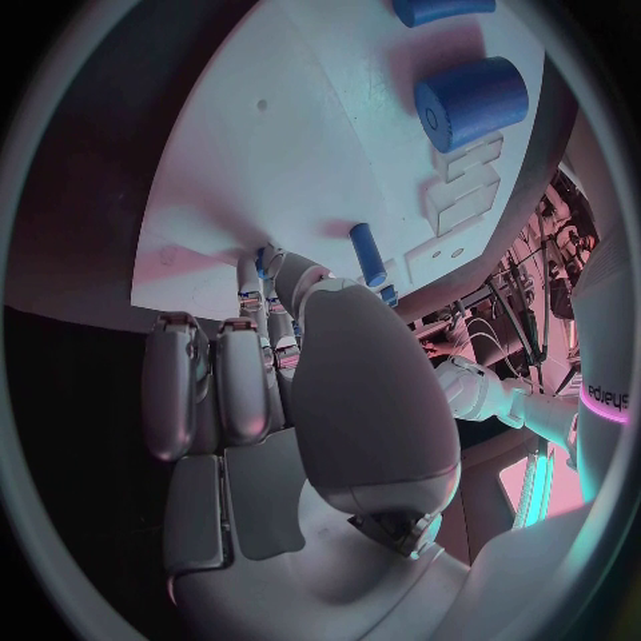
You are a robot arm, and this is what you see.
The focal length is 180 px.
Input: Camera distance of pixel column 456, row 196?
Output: About 10.4 centimeters.
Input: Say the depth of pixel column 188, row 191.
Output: About 7.6 centimeters.
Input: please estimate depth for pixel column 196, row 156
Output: About 6.4 centimeters.
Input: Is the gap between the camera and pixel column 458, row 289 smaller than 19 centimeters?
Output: No.
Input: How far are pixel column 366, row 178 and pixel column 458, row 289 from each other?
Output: About 52.0 centimeters.
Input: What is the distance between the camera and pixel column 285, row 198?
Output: About 10.4 centimeters.
